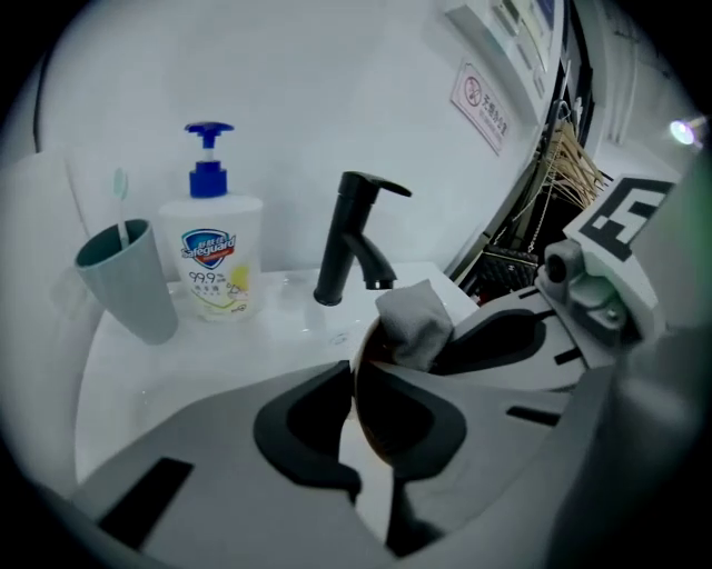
Please report the distance between the lens and point (338, 145). (Unit: inches) Just the number. 7.9
is point (207, 202) nearer to camera compared to point (241, 277)
Yes or no? yes
the depth at the cloth, in inches? Just the number. Don't guess: give "N/A" if it isn't shown. 4.3
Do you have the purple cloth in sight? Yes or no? no
